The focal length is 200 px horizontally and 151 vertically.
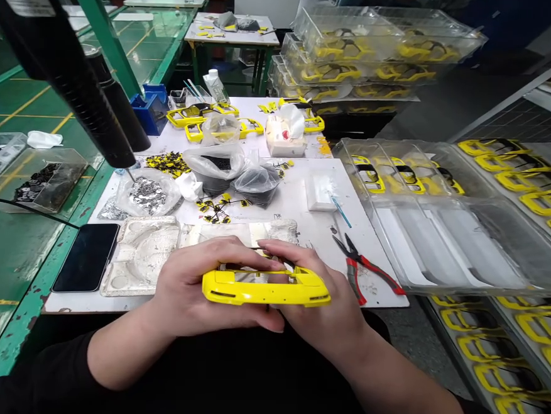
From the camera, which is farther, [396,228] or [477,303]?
[477,303]

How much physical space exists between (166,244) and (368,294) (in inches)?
14.90

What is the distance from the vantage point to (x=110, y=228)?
13.79 inches

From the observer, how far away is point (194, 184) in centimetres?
41.0

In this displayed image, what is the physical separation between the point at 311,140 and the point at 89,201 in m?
0.654

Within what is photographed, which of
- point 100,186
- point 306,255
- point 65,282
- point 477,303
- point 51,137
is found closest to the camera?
point 306,255

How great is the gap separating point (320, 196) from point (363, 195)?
0.217m

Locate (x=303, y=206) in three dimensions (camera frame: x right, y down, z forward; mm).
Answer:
(62, -2, 479)

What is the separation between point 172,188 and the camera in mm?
392

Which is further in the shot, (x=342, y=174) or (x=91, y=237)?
(x=342, y=174)

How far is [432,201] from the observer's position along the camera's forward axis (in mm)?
760

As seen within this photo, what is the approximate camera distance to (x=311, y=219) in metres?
0.461

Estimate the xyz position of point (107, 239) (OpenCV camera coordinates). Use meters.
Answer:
(-0.333, 0.086, 0.339)

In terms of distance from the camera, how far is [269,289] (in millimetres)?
134

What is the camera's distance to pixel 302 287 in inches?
5.67

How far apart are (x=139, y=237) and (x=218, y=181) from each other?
21.3 cm

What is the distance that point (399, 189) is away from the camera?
28.69 inches

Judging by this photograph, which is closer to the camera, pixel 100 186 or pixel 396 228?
pixel 100 186

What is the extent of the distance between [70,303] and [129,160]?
33.2 cm

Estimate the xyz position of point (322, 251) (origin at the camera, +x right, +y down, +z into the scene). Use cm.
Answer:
(8.8, 11.6, 41.6)

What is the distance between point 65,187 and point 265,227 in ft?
1.565

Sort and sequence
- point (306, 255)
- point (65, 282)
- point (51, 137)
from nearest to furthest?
point (306, 255) → point (65, 282) → point (51, 137)

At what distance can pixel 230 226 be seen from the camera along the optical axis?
0.394 m
